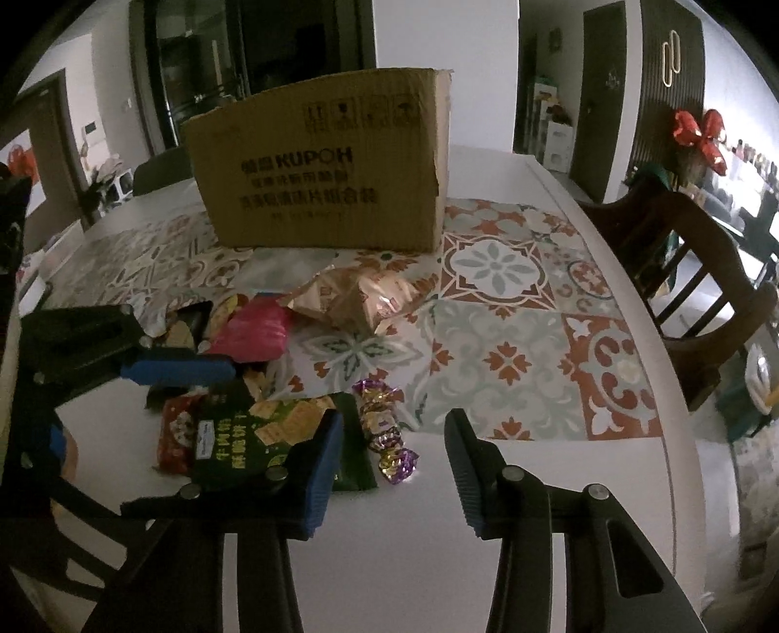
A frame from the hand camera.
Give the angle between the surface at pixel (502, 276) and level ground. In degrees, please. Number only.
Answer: 0
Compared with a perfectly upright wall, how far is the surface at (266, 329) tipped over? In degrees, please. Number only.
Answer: 78
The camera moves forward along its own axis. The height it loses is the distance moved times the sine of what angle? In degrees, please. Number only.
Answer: 45
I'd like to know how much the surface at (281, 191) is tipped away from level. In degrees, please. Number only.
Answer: 87
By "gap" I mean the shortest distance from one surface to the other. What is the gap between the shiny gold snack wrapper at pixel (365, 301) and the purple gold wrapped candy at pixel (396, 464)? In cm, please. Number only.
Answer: 5.7
